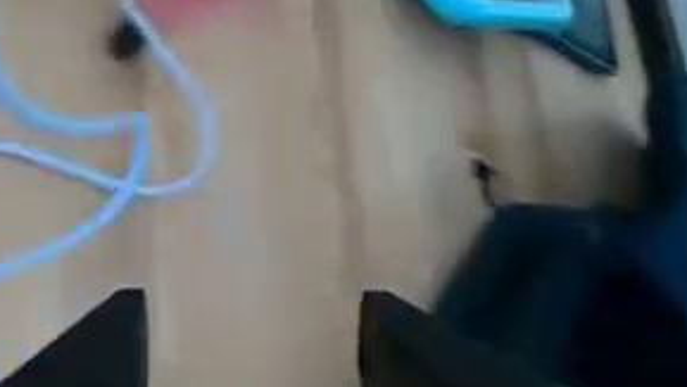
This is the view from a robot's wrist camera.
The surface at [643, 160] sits 0.552 m from the camera.
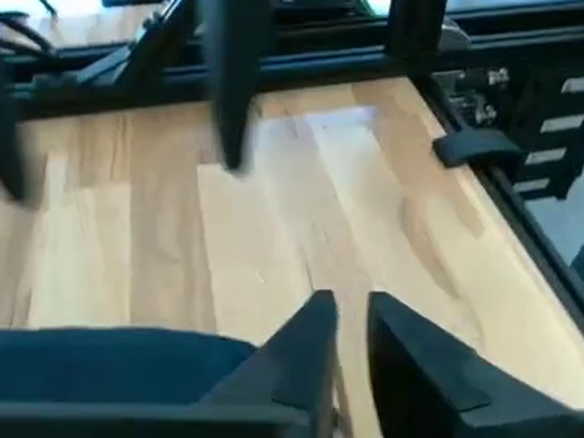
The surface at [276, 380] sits 0.065 m from the camera.
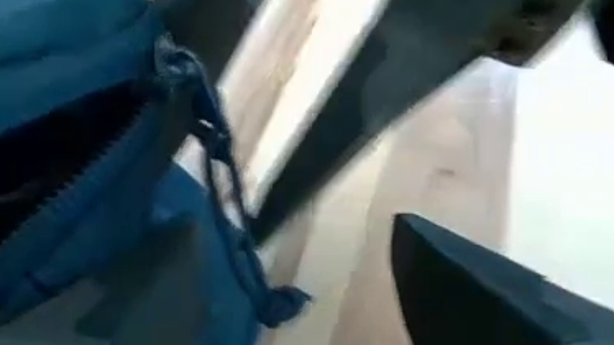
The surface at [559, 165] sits 0.217 m from the camera.
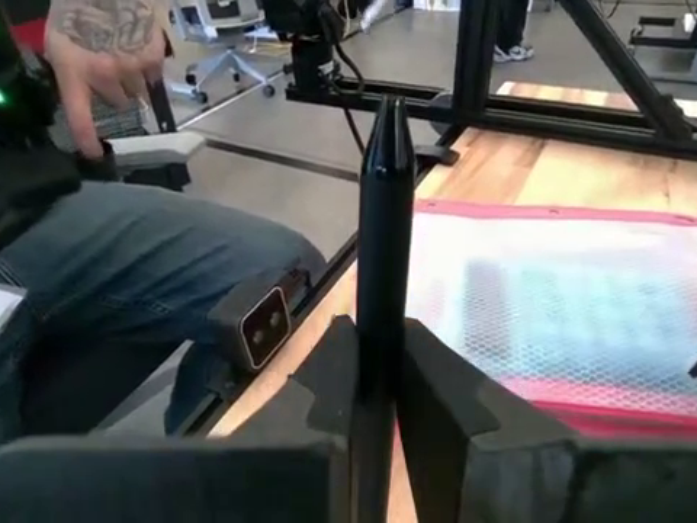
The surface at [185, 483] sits 0.034 m from the camera.
